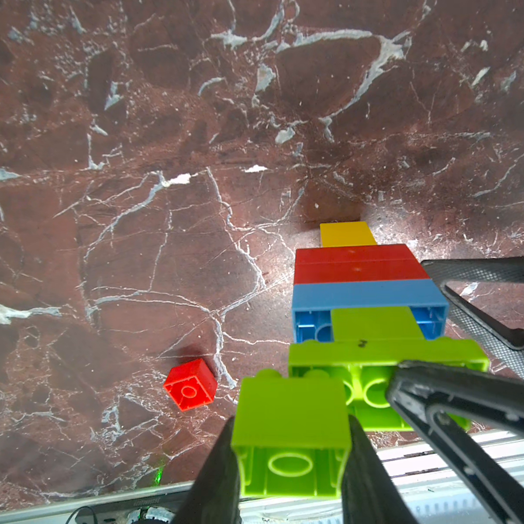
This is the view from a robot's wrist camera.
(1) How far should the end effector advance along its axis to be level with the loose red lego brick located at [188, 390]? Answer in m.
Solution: 0.119 m
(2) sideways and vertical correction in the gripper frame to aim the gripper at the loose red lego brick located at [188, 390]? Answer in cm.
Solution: left 9.0 cm, down 12.2 cm
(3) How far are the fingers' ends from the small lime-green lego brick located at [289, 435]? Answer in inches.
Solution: 0.7 in
